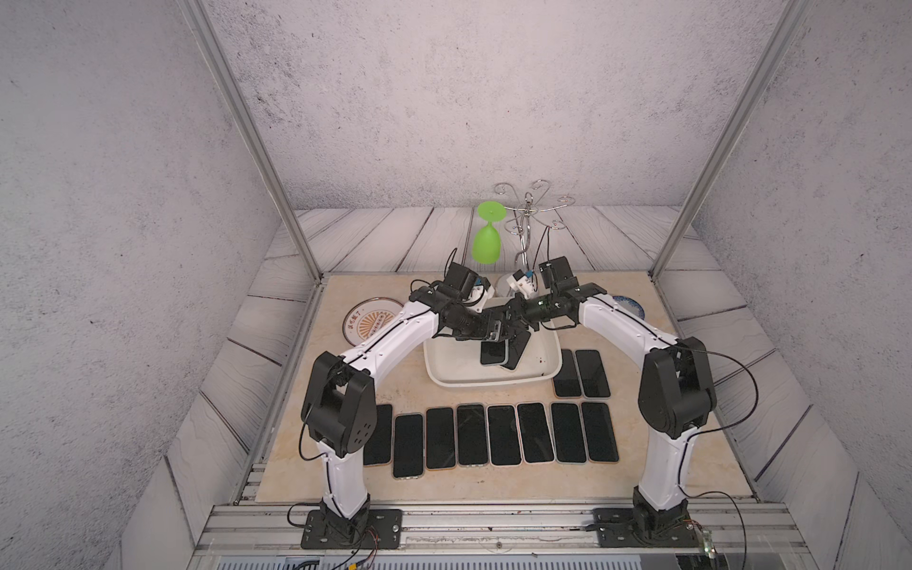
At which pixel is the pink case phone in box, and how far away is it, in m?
(590, 362), 1.006 m
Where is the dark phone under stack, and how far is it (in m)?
(566, 383), 0.966 m
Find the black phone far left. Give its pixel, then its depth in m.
(408, 434), 0.878 m
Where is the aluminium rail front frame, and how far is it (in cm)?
(737, 536), 74.8 cm
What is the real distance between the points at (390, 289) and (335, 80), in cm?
60.8
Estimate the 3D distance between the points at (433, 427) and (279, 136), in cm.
83.0
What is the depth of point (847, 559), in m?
0.651
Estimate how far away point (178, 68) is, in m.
0.685
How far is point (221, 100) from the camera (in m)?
0.810
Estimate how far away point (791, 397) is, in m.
0.763
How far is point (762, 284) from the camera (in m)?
0.829
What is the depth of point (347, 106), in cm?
86.6
